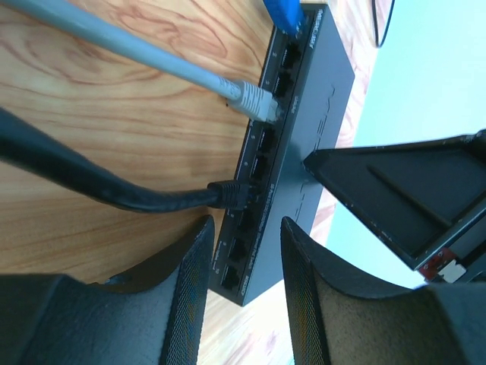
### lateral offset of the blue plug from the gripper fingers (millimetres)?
From here, 17mm right.

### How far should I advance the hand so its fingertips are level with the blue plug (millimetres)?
The blue plug: 56mm.

